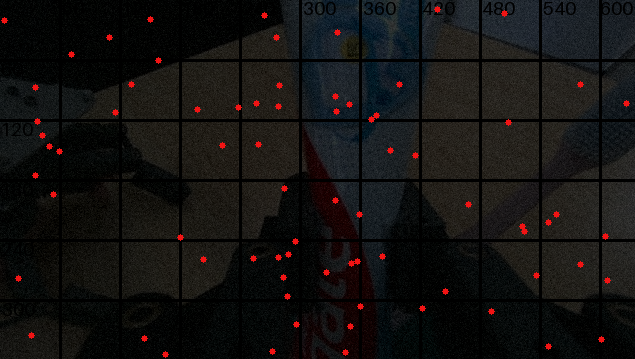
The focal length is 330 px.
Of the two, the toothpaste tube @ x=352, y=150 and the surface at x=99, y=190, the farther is the surface at x=99, y=190.
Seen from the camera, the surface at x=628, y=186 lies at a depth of nine inches.
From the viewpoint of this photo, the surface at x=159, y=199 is ten inches away.
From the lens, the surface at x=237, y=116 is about thirteen inches away.
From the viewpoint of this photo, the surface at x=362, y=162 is three inches away.
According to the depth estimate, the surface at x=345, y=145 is three inches from the camera.
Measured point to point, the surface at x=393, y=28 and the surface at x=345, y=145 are one inch apart.
